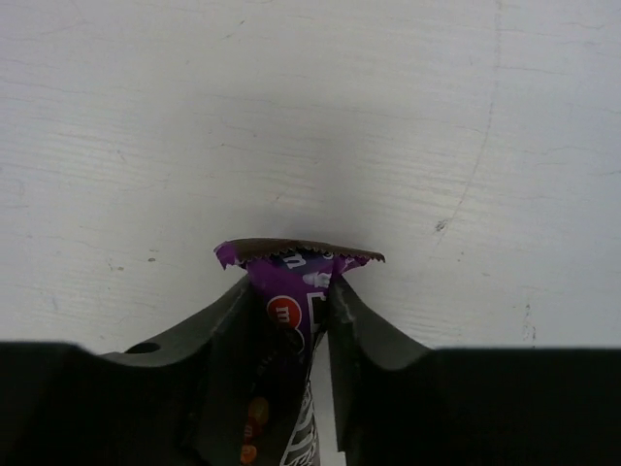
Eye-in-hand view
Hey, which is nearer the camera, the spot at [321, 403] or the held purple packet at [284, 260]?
The held purple packet at [284, 260]
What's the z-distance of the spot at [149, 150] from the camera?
157mm
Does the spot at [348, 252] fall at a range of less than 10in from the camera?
Yes
